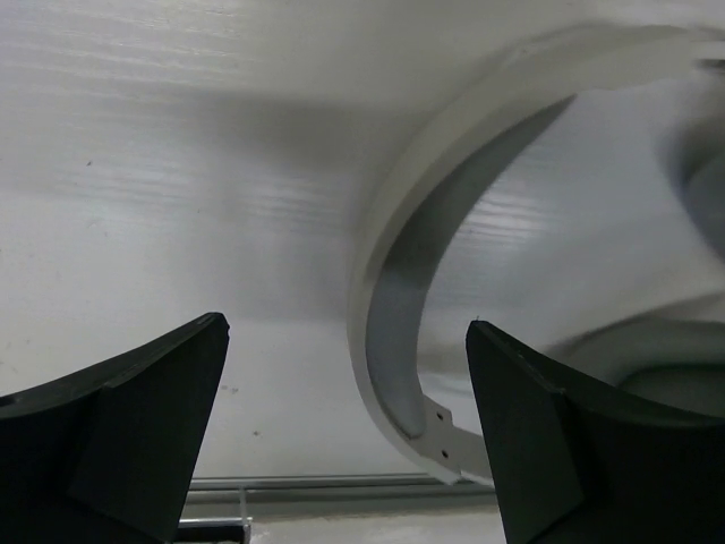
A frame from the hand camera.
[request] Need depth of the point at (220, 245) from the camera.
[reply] 0.182 m
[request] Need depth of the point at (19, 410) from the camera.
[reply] 0.070 m
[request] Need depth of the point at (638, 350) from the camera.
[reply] 0.229 m
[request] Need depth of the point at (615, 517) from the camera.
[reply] 0.065 m
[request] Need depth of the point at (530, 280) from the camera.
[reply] 0.212 m
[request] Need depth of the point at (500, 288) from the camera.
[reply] 0.213 m
